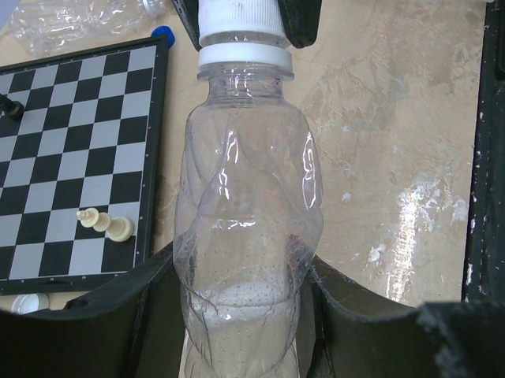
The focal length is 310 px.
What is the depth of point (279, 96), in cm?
9.7
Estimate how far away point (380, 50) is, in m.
0.351
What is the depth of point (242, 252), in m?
0.087
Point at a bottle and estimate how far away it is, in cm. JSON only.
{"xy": [249, 173], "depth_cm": 8.9}
